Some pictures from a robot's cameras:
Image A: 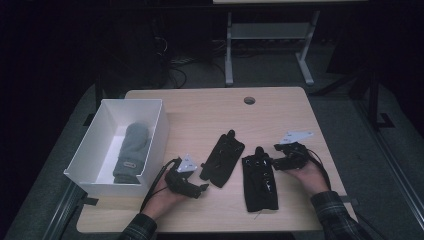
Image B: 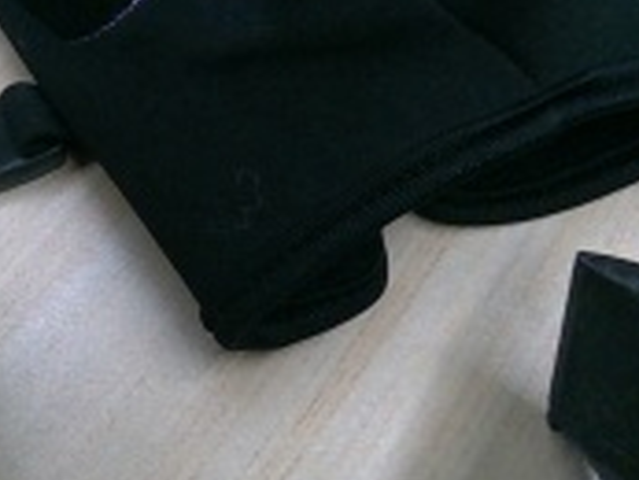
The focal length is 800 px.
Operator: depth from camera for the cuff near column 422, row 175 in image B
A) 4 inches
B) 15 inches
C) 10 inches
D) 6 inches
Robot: A) 4 inches
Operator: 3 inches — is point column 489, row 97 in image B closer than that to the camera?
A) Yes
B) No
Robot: B) No
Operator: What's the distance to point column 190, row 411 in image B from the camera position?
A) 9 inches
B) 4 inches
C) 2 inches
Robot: B) 4 inches
